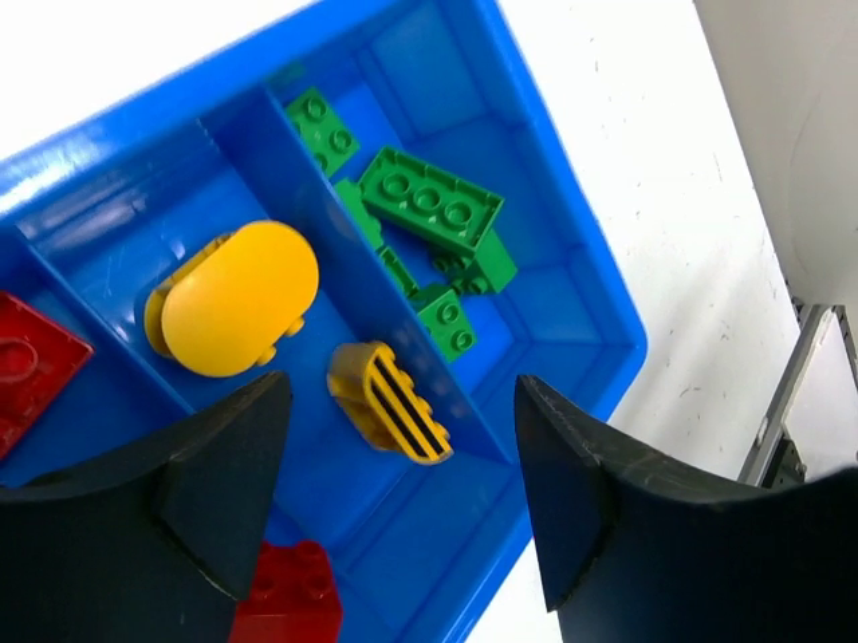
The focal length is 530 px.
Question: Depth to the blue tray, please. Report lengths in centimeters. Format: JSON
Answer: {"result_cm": 12.4}

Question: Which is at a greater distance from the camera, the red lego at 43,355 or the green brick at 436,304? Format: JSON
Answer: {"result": "green brick"}

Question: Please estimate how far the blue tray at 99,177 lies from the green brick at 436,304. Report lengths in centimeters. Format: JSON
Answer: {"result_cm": 14.4}

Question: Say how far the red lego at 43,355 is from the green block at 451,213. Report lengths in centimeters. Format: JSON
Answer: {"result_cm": 16.7}

